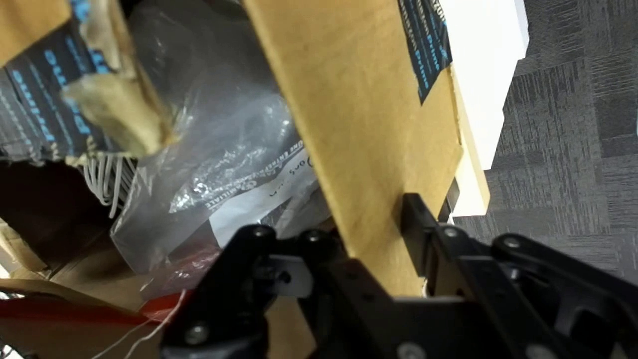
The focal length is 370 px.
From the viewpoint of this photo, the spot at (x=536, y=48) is one hundred seven centimetres away.
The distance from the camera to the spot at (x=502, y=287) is nine centimetres.
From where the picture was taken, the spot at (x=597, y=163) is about one hundred fifteen centimetres away.
